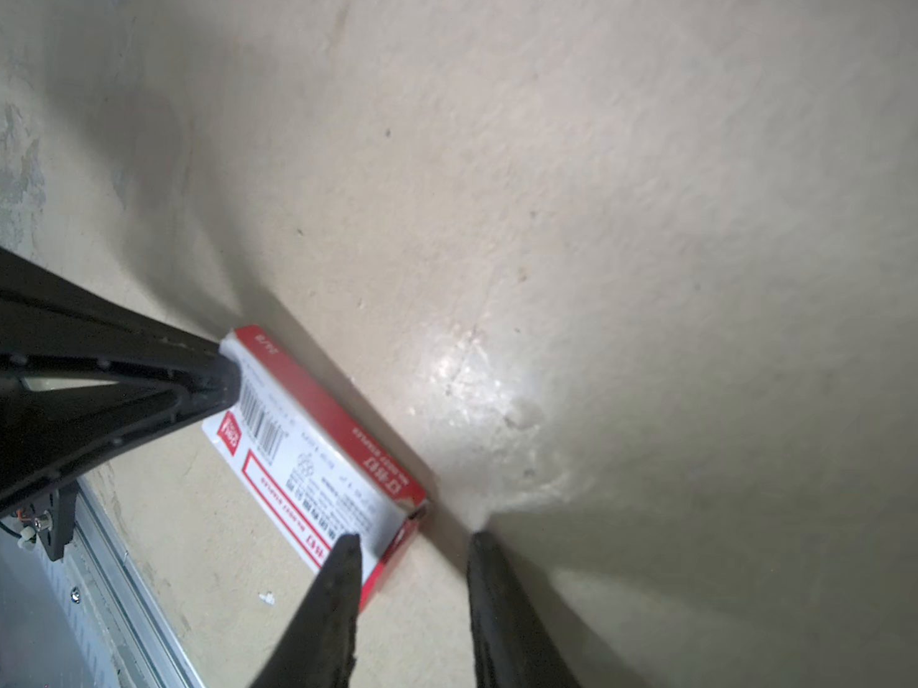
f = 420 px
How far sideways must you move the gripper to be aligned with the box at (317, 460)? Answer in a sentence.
The left-right offset of the box at (317, 460) with respect to the end effector is 24 millimetres left.
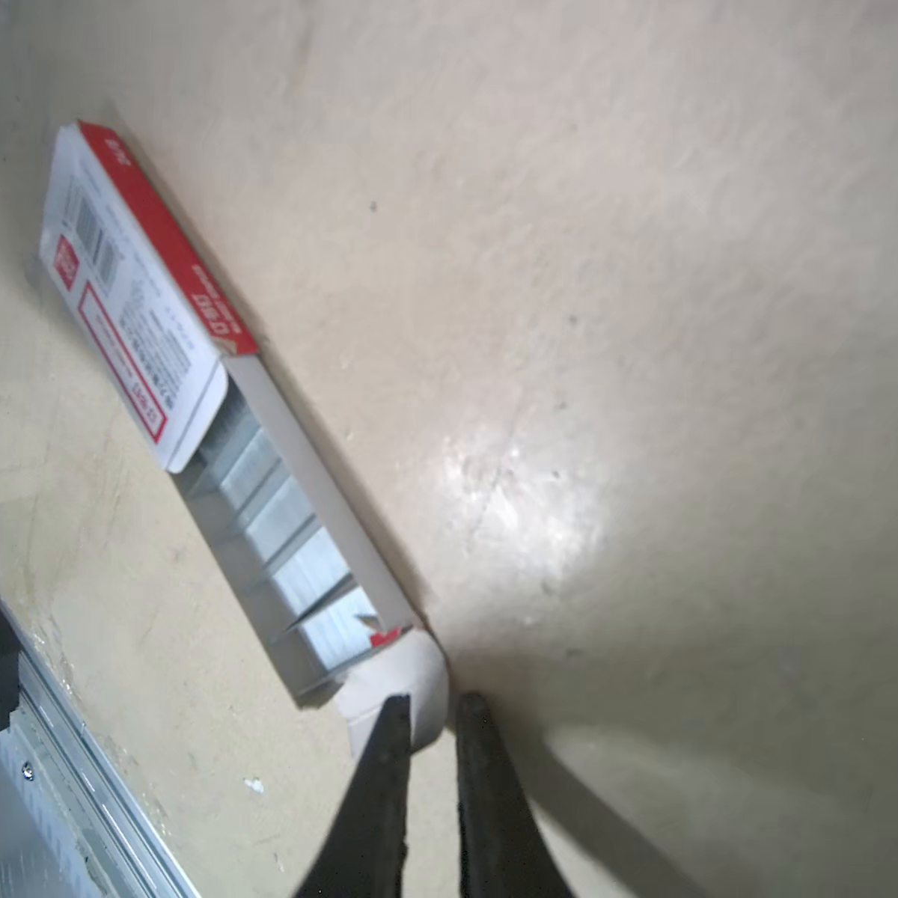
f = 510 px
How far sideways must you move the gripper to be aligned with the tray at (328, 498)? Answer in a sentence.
The left-right offset of the tray at (328, 498) with respect to the end effector is 20 millimetres left.
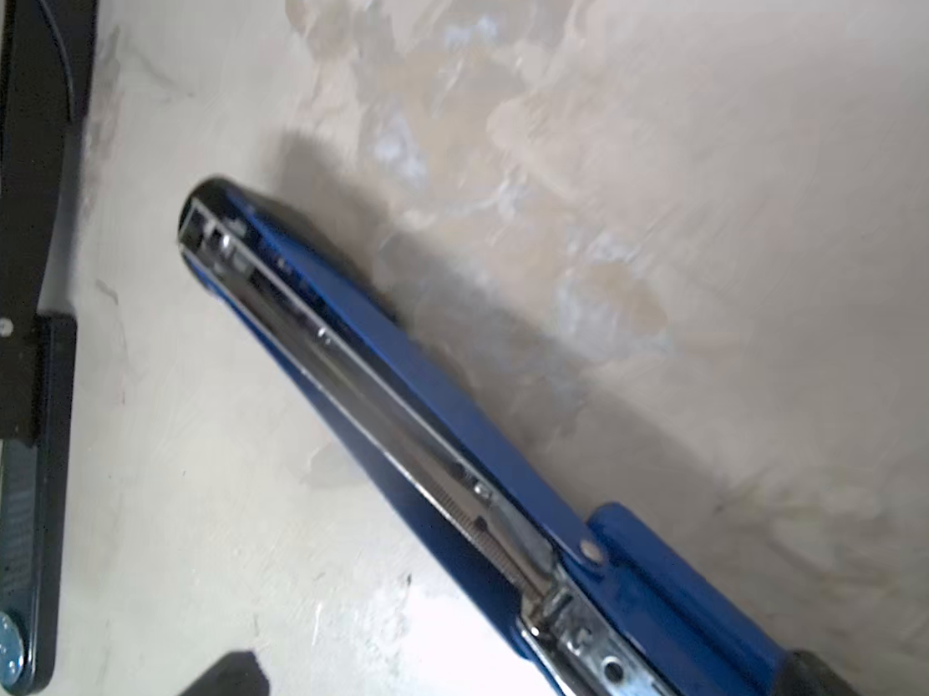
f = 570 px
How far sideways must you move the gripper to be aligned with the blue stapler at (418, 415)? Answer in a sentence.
The left-right offset of the blue stapler at (418, 415) with respect to the end effector is 21 millimetres left.
